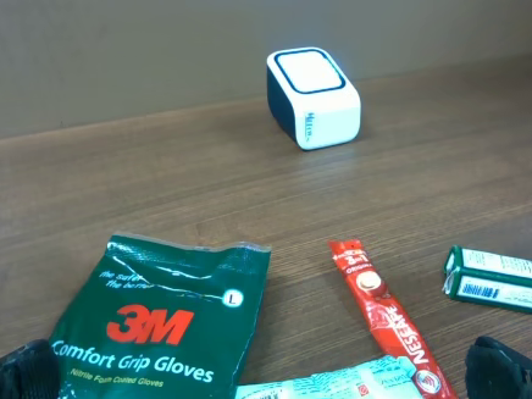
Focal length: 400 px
Tapping the green packet near (150, 341) on its right edge sends it which way, toward the centre or away from the centre of the image?
Answer:
away from the centre
To centre the green packet near (150, 341) in the shot, which way should the camera pan, right or left?
Answer:
left
Would cropping away the left half of the photo leave the green box near (492, 280) in it?
Answer:
yes
